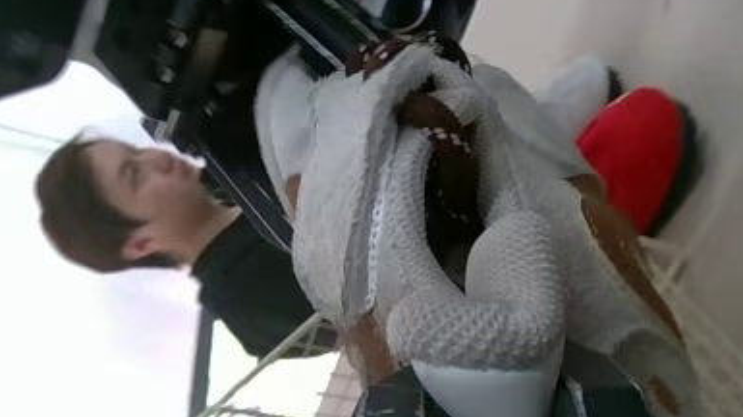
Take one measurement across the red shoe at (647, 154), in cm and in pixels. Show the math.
True span ~ 5.8 cm
Edge pixels: (603, 110), (687, 194)
Apparent span = sqrt((687 - 603)**2 + (194 - 110)**2) = 119 px
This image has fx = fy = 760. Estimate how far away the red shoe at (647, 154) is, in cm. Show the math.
Depth = focal length * true span / apparent span = 760 * 5.8 / 119 = 37.0 cm
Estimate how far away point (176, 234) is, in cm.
105.4
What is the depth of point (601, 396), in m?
0.074
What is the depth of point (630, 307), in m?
0.103
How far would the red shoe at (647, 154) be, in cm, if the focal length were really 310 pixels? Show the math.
Depth = focal length * true span / apparent span = 310 * 5.8 / 119 = 15.1 cm
